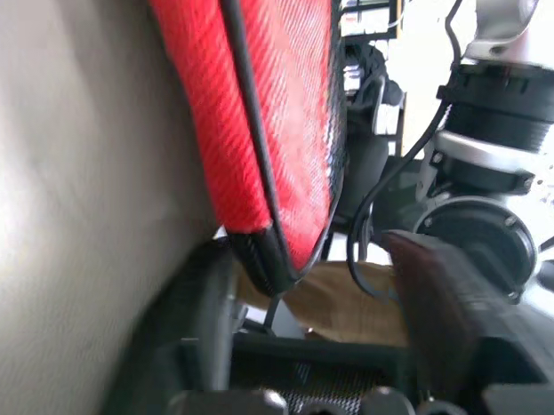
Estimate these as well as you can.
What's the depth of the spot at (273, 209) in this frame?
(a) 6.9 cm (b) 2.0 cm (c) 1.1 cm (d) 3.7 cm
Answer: (a)
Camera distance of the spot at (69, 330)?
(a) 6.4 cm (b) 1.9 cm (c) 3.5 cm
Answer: (a)
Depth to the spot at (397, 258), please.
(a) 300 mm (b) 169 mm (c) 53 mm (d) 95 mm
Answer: (d)
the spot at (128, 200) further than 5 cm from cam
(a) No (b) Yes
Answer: (b)
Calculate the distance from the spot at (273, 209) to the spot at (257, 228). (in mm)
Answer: 5 mm
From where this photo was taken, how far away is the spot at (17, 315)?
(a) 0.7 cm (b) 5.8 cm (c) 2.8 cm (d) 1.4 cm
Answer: (b)
